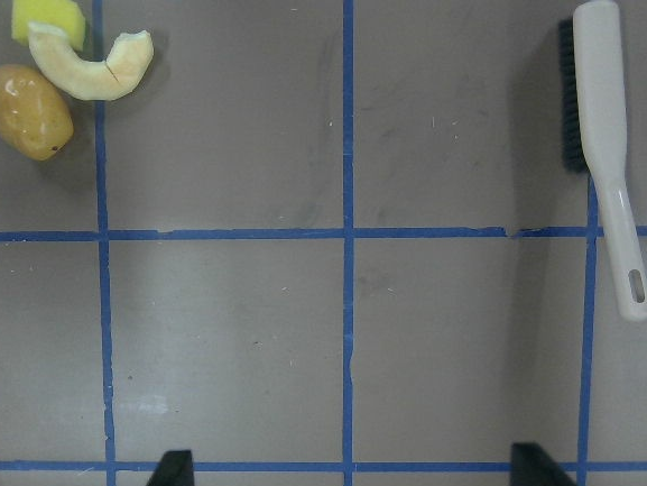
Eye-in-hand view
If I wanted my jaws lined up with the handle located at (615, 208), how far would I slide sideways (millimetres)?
Right by 247 mm
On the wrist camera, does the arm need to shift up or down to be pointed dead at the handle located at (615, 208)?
Up
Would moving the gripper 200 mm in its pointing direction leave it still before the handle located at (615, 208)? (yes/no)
Yes
